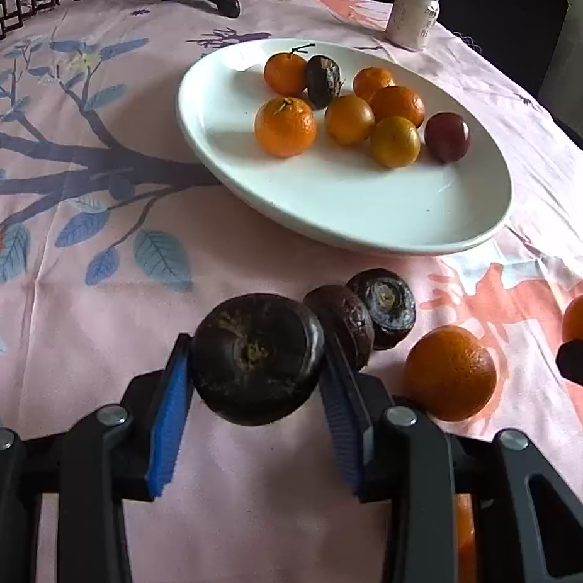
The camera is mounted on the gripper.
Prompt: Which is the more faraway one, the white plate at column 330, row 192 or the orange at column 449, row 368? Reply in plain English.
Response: Comparing the orange at column 449, row 368 and the white plate at column 330, row 192, the more distant object is the white plate.

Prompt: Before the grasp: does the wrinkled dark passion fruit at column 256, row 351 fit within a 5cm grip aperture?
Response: Yes.

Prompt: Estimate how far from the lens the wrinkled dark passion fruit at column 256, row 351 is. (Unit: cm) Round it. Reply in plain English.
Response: The camera is separated from the wrinkled dark passion fruit at column 256, row 351 by 10cm.

